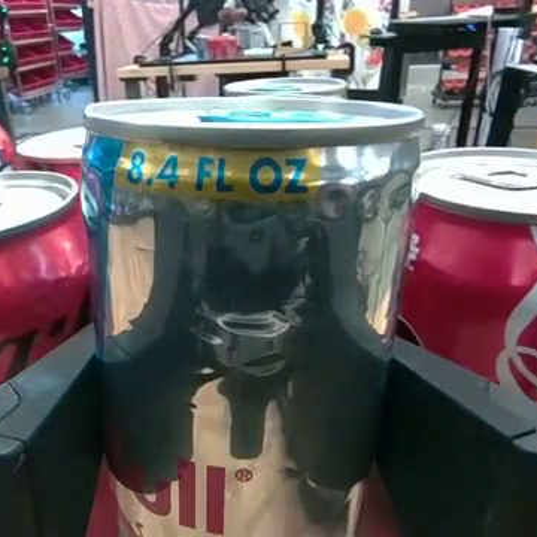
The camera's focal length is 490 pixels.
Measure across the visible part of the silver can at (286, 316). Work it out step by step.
Real span ≈ 4.7 cm
Edge pixels: (96, 316), (394, 316)
Apparent span = 394 − 96 = 298 px
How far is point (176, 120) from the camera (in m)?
0.065
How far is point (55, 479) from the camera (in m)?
0.070
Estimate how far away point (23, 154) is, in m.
0.169
